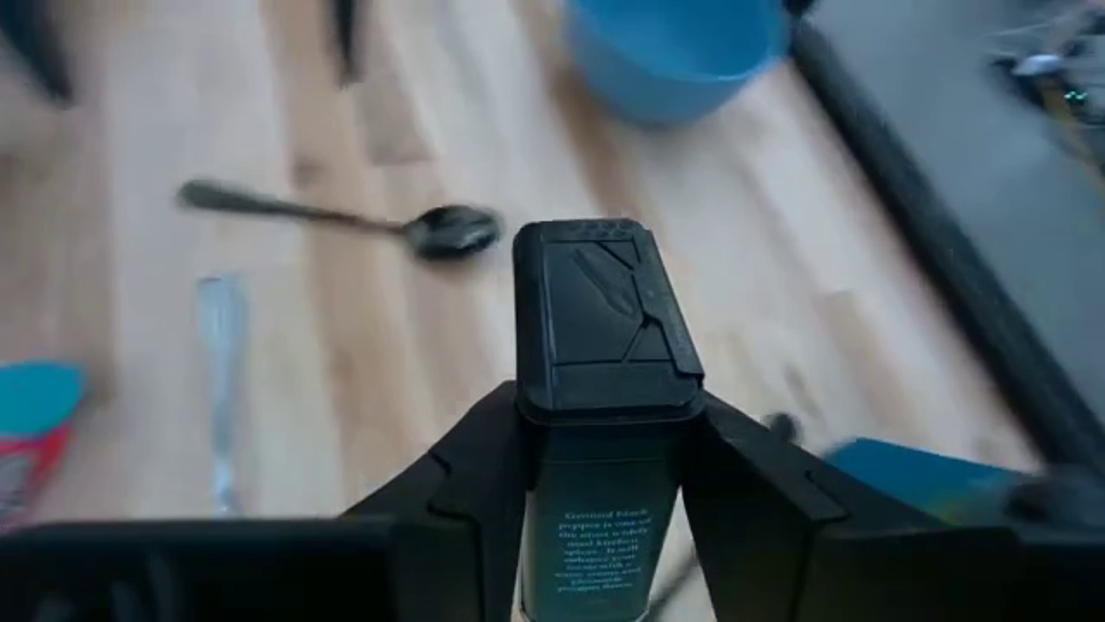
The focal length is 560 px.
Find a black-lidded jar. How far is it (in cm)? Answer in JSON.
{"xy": [608, 360], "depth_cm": 9.5}
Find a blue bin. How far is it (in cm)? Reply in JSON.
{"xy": [665, 52], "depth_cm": 42.6}
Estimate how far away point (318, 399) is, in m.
0.270
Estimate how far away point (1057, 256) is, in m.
1.868
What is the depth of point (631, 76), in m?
0.339
